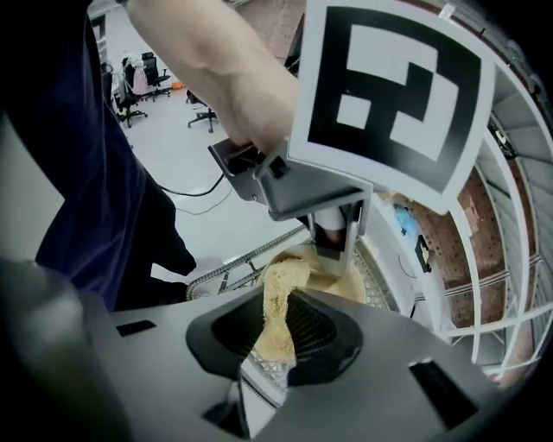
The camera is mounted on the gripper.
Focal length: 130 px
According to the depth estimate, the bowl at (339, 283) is 0.145 m from the camera.
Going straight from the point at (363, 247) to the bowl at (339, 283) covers 0.427 m.
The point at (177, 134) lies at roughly 1.254 m from the camera.
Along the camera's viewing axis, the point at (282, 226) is 1.094 m out.
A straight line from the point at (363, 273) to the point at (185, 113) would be 2.787 m long.
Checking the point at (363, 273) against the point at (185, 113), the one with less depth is the point at (363, 273).
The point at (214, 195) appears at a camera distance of 1.048 m.
